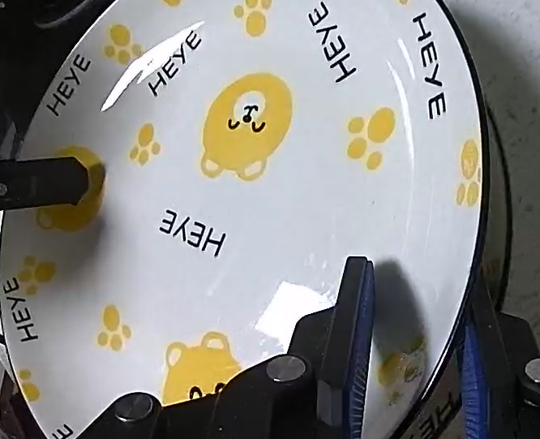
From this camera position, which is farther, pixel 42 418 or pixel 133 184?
pixel 133 184

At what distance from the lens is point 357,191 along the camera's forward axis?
5.91 inches

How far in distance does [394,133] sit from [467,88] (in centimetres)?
3.2

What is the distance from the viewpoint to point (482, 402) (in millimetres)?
74

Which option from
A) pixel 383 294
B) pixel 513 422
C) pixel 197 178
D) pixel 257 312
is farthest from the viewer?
pixel 197 178

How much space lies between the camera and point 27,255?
21.6 cm

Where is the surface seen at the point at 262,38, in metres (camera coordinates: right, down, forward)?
(-0.005, -0.070, 0.186)

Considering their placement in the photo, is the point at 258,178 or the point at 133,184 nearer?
the point at 258,178

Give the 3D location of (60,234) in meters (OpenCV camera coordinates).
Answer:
(-0.101, 0.010, 0.224)

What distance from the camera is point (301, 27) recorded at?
6.80 inches

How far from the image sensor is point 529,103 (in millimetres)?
152

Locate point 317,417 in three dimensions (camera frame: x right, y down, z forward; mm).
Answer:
(6, 33, 78)

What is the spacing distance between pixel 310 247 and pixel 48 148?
0.473 ft

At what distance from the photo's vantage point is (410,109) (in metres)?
0.14

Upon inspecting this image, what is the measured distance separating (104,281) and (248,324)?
78 mm

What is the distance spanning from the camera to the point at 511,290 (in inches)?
5.53

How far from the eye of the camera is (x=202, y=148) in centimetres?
19.9

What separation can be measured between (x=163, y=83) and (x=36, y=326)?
123mm

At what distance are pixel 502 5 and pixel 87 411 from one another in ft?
0.76

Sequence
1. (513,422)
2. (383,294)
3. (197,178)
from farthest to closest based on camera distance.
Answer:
(197,178) > (383,294) > (513,422)

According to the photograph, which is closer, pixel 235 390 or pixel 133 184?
pixel 235 390

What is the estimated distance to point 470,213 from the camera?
0.355ft

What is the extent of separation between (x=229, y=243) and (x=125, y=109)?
88 mm
